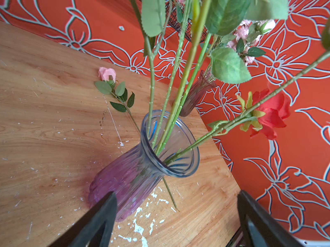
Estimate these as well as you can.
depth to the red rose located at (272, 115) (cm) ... 20.6
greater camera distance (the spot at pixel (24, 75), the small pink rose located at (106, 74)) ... small pink rose located at (106, 74)
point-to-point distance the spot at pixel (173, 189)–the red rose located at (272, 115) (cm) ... 32.9
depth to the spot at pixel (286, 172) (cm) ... 58.9
